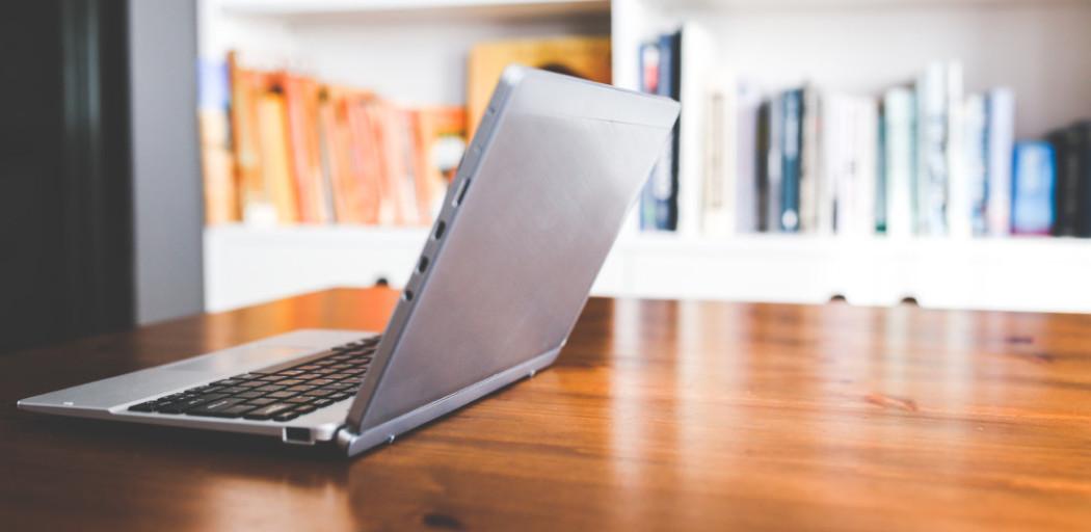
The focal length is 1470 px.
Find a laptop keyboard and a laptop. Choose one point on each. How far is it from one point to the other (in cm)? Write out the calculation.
Laptop keyboard: pixel (275, 389), depth: about 86.9 cm
Laptop: pixel (450, 294), depth: about 81.3 cm
Gap in the image plane: about 12.1 cm
Depth gap = 86.9 - 81.3 = 5.6 cm
Straight-line distance = sqrt(gap in the image plane^2 + depth gap^2) = sqrt(12.1^2 + 5.6^2) = 13.3 cm
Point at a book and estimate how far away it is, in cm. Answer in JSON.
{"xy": [693, 120], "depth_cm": 173.1}
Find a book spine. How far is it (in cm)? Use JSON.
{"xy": [675, 148], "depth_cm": 173.7}
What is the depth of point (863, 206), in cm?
173.6
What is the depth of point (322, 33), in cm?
206.1
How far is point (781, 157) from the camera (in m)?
1.744
